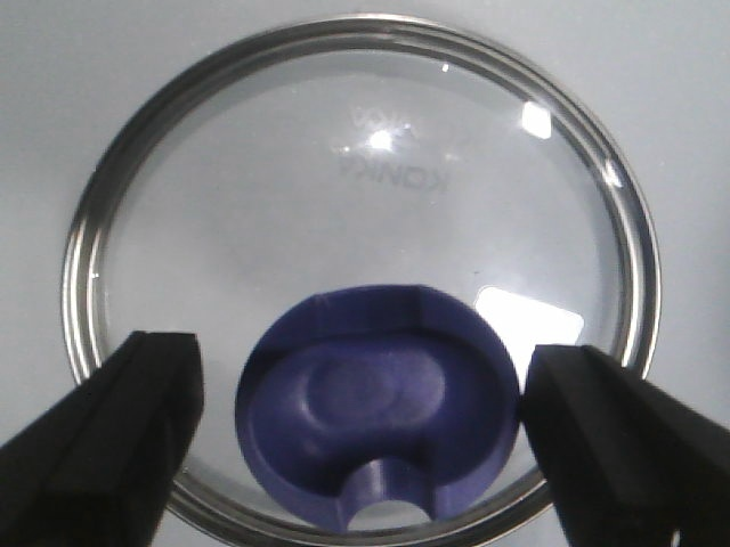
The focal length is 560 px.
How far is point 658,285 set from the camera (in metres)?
0.169

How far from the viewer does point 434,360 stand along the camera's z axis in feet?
0.395

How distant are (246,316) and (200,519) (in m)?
0.066

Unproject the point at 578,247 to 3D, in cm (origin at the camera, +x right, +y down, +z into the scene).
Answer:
(6.7, 0.0, 17.6)

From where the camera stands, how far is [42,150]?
0.163 m

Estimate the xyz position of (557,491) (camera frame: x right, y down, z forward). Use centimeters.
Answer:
(3.0, 3.8, 8.8)

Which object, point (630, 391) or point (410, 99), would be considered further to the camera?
point (410, 99)

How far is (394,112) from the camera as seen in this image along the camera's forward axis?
0.164 meters

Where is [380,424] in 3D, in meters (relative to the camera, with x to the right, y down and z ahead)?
(0.003, 0.039, 0.122)

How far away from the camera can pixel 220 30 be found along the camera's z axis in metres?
0.157

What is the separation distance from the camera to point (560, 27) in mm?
160

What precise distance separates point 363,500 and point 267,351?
3.9cm

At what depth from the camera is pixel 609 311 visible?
0.181m

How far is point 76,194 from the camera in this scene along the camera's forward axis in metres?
0.166

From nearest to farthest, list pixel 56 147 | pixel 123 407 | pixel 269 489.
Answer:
pixel 123 407, pixel 269 489, pixel 56 147

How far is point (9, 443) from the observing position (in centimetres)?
7.3

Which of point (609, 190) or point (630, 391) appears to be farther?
point (609, 190)

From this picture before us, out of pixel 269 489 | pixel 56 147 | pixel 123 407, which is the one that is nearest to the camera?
pixel 123 407

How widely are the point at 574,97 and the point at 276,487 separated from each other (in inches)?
5.18

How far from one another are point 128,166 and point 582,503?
143 mm

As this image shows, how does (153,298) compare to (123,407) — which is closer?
(123,407)

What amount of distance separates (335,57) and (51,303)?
0.114 meters

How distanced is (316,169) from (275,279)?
37 mm
